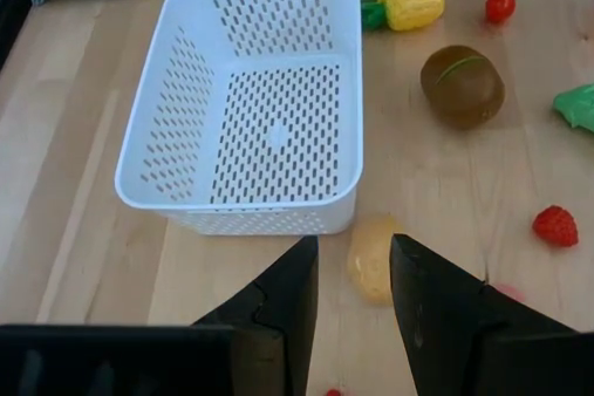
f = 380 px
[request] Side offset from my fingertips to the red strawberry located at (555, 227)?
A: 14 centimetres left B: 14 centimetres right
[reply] B: 14 centimetres right
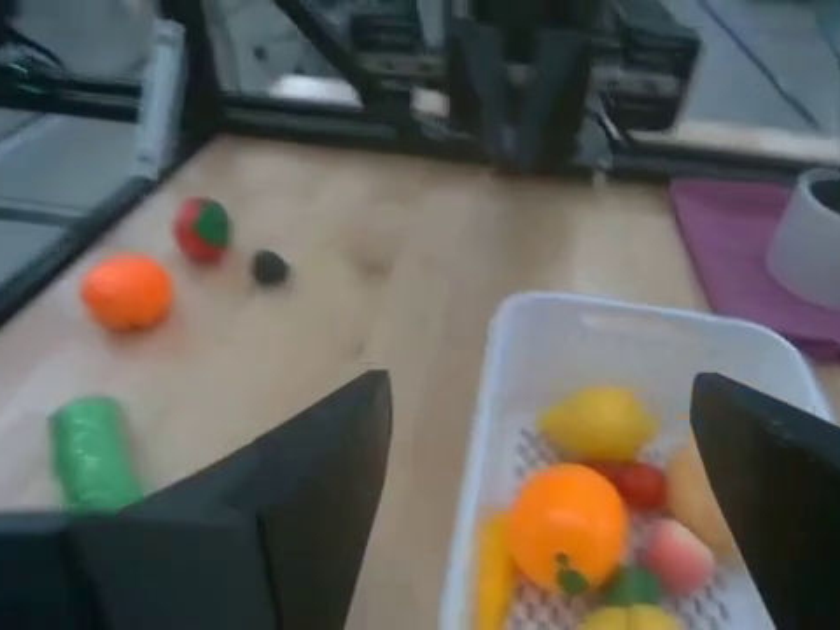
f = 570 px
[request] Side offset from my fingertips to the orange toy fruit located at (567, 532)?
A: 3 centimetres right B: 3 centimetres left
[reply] A: 3 centimetres right
